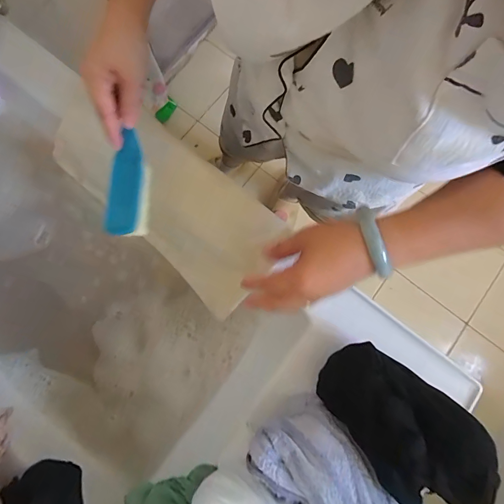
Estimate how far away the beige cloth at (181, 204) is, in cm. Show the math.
Edge pixels: (72, 100), (268, 271)
True size: about 35.3 cm
Apparent size = sqrt((268 - 72)^2 + (271 - 100)^2) = 260 px
Focal length: about 350 px
Distance = focal length * true size / apparent size = 350 * 35.3 / 260 = 47.5 cm
